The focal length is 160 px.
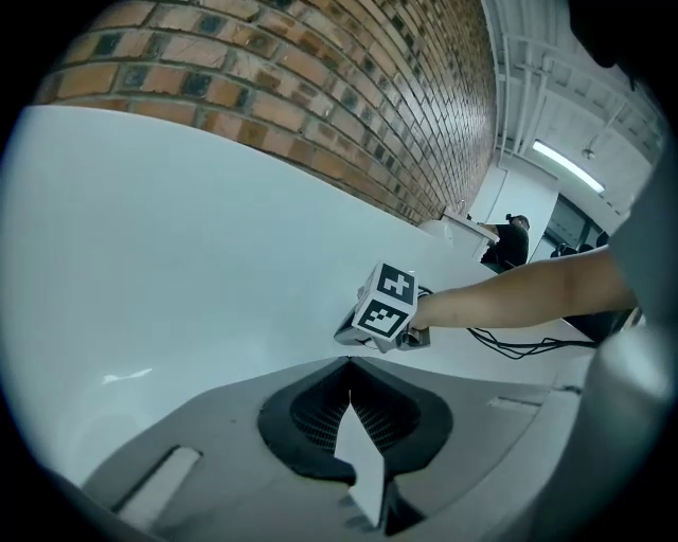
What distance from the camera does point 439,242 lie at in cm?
43.1

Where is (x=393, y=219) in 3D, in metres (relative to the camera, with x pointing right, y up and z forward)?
(0.160, 0.160, 0.464)

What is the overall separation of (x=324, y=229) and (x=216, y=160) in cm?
26.6

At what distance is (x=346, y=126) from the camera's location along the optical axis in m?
0.322

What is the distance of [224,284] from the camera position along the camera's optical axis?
27.0cm

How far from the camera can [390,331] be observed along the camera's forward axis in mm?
198

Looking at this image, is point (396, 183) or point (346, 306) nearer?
point (346, 306)

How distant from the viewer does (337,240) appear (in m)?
0.426

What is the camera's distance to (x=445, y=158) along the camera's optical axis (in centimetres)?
73.5

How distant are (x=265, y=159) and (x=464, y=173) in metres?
1.690

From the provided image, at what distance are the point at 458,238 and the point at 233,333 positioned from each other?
158.8cm

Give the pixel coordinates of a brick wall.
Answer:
(317, 85)

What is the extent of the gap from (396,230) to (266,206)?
1.203 ft

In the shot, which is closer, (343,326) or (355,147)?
(343,326)

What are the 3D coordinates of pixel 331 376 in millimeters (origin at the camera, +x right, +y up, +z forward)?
(-6, -60, 82)

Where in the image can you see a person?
(514, 238)

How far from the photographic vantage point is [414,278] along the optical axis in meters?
0.206

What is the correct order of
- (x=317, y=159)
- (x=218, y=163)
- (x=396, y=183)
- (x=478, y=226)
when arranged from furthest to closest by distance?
1. (x=478, y=226)
2. (x=396, y=183)
3. (x=317, y=159)
4. (x=218, y=163)

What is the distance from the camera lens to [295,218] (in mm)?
323
